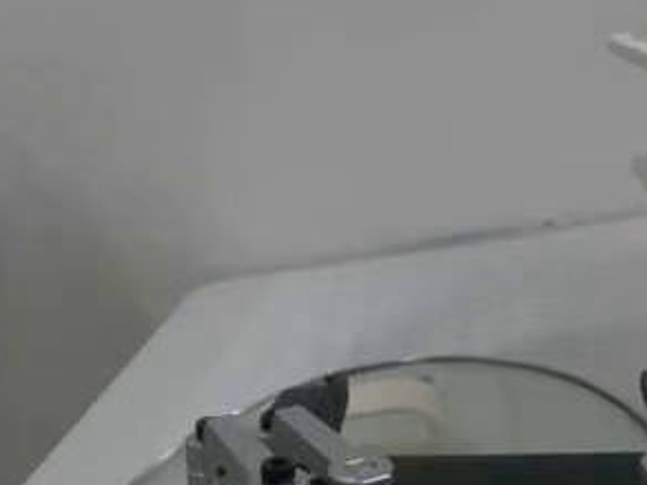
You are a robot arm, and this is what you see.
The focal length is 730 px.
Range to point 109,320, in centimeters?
Approximately 78.6 centimeters
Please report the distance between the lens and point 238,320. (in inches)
Approximately 24.8 inches
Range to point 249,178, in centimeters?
Approximately 69.9 centimeters
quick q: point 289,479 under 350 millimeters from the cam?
Yep
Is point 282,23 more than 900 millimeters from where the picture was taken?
Nope
